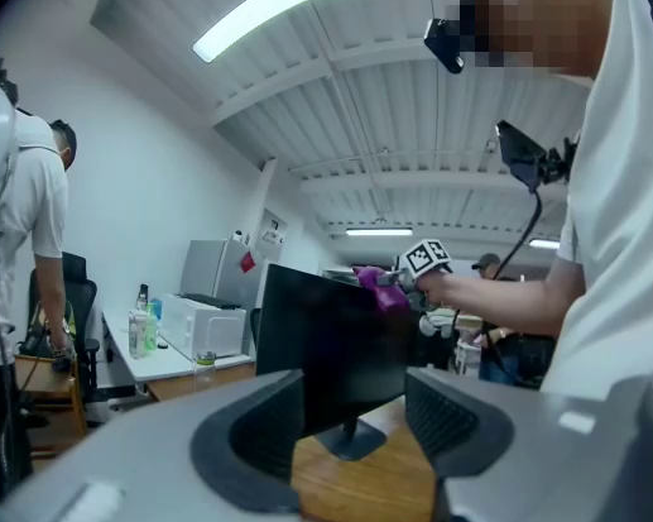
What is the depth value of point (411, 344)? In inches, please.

22.3in

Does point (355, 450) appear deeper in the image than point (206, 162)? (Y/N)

N

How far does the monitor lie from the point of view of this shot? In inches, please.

15.0in

